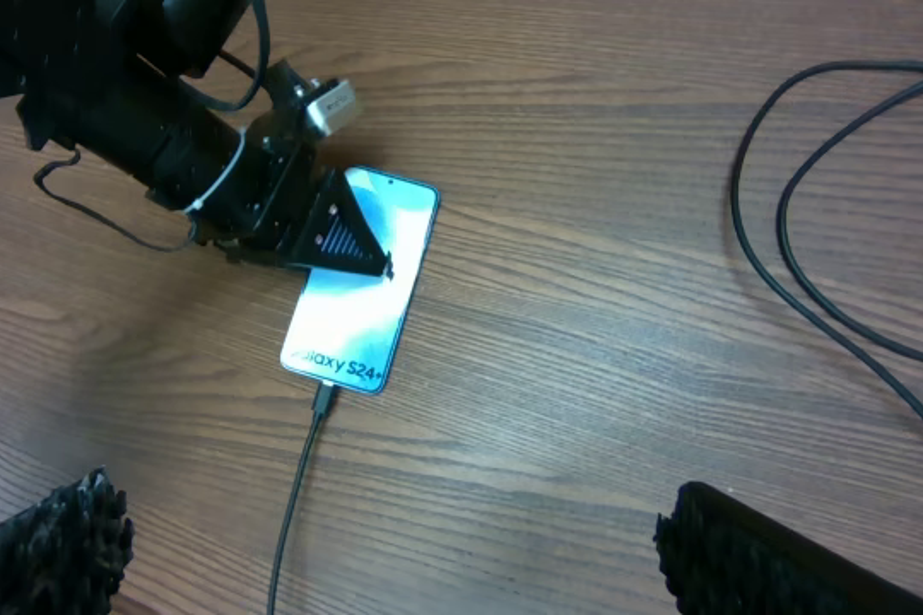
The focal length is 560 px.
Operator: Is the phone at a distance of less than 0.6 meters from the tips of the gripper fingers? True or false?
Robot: True.
